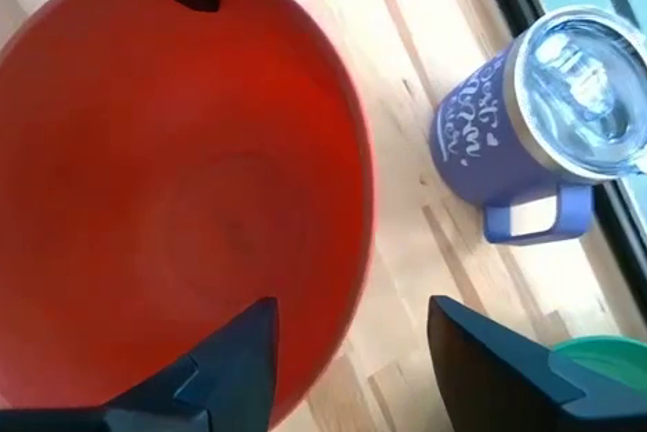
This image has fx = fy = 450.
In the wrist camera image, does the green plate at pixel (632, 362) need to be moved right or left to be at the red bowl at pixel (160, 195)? left
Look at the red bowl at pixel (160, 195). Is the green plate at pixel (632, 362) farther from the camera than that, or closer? farther
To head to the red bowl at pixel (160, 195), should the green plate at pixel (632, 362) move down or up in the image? up
